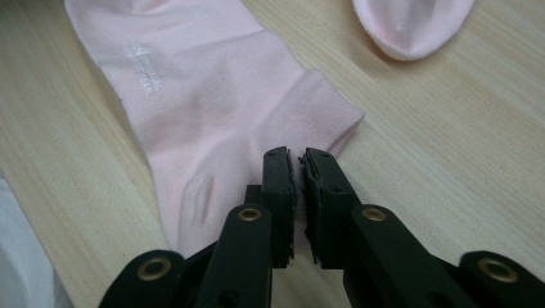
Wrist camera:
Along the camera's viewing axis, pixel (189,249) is 8.8 centimeters out.
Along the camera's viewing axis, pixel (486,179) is 11.4 centimeters out.
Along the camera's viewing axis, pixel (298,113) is 10.1 centimeters out.
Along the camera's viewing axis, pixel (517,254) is 10.4 centimeters out.
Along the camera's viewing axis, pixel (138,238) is 11.4 centimeters out.
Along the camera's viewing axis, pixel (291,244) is 7.7 centimeters out.
